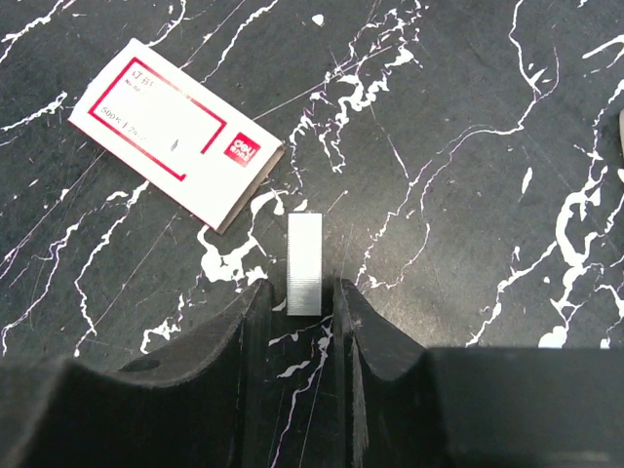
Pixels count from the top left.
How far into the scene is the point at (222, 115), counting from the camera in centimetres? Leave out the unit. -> 15.1
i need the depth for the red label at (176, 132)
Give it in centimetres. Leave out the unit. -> 15.1
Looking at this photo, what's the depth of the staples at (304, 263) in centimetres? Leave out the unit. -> 15.2
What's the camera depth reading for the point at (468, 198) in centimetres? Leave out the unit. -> 15.7
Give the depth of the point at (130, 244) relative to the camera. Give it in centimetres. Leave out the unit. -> 15.7
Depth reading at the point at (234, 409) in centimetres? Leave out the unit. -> 9.2
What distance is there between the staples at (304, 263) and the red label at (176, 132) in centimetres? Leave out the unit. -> 6.5
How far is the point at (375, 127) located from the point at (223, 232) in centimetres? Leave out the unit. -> 7.0
